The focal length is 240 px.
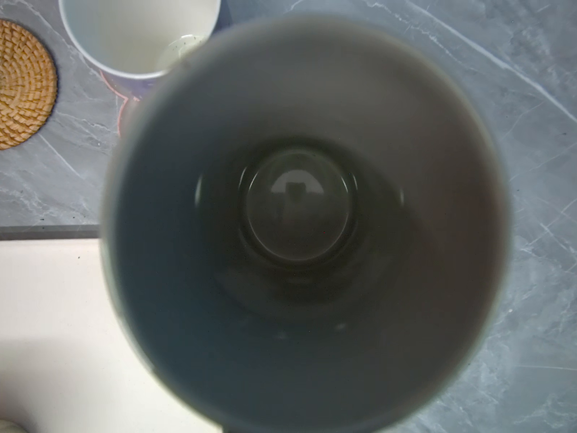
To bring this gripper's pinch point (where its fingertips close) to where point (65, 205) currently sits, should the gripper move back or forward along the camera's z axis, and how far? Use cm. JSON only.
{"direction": "forward", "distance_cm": 12.5}

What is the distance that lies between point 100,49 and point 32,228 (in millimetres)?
169

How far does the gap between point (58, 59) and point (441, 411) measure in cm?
45.2

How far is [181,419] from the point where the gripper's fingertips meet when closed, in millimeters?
190

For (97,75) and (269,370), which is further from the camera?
(97,75)

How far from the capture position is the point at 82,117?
221 millimetres

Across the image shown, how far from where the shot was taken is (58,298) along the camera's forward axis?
0.22 m

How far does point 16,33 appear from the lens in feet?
0.71

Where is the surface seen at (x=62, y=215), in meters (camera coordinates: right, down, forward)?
(-0.197, -0.001, 0.220)

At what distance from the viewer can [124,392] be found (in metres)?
0.22

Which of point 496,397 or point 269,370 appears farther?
point 496,397

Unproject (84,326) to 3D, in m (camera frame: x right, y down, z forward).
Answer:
(-0.174, 0.088, 0.217)

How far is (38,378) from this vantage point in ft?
0.71

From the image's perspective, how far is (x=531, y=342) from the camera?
0.22 metres

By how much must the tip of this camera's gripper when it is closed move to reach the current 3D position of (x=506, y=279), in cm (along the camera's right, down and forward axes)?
(19.8, 0.6, 12.1)

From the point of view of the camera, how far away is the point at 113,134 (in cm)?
22.1

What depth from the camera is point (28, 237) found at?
220mm

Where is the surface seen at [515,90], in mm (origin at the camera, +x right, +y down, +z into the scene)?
(215, -111, 218)

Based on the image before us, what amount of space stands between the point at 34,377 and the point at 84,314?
64 mm

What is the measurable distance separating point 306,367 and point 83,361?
0.785 feet

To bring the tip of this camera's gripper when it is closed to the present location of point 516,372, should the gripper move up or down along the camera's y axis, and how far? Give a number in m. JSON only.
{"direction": "down", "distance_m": 0.085}

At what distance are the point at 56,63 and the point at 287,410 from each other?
0.31 m

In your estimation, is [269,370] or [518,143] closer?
[269,370]

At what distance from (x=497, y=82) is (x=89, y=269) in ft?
1.32

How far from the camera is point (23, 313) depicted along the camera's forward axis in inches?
8.58
